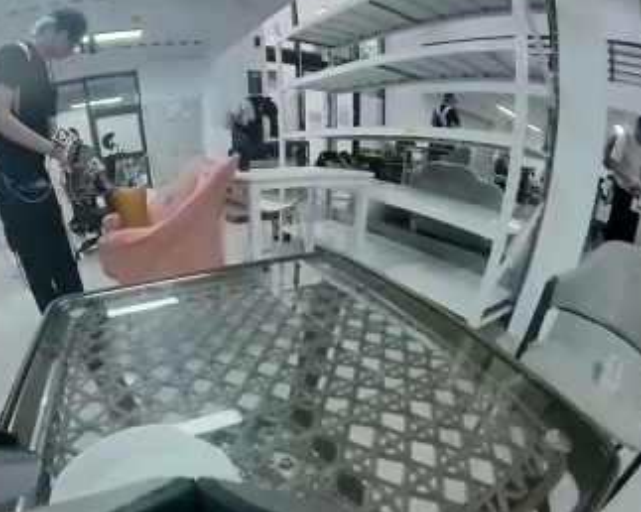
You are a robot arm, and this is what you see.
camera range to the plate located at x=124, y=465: 16.4 cm
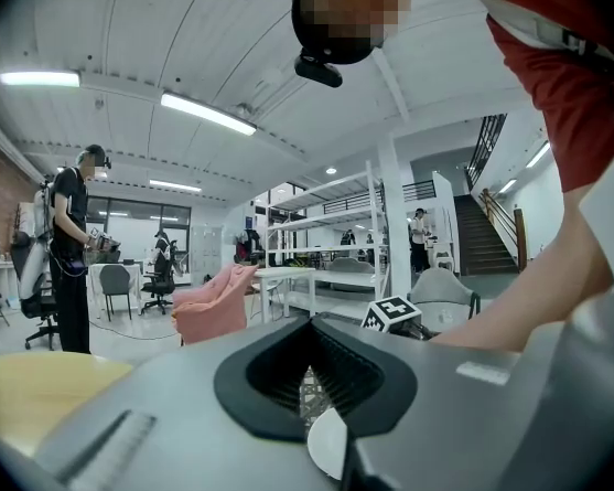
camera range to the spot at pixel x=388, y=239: 208.5 cm
